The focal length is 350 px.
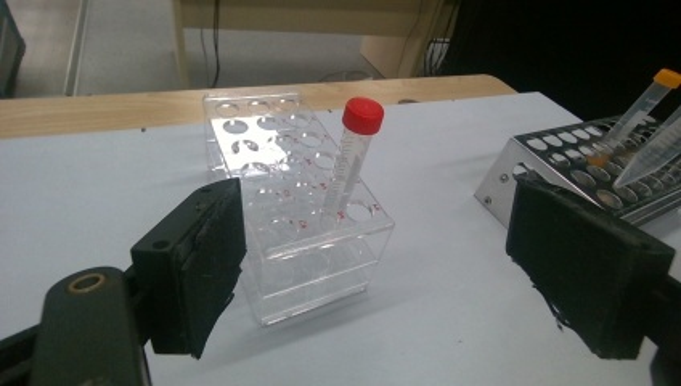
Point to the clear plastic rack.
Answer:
(305,217)

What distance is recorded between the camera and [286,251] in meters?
0.176

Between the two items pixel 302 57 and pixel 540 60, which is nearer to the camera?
pixel 540 60

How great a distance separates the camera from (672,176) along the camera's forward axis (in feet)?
1.007

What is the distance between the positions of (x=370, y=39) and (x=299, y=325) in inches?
89.04

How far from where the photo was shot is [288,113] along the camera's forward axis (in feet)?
0.876

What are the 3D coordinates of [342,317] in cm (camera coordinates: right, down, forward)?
(0.3, 8.4, 23.1)

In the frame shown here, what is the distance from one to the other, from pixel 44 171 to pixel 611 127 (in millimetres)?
524

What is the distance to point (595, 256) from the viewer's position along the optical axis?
74 millimetres

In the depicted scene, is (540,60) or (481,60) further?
(481,60)

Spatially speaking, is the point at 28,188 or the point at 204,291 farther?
the point at 28,188

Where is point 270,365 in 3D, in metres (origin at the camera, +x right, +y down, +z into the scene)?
(-0.039, 0.101, 0.201)

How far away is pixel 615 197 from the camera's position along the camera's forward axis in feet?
0.867

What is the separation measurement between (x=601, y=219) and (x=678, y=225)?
0.444 meters

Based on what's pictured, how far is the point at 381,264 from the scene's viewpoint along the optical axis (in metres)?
0.269

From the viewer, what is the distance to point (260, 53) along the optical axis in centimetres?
204.4

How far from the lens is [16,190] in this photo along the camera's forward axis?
25.3cm

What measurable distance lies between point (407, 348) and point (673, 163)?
0.316 meters
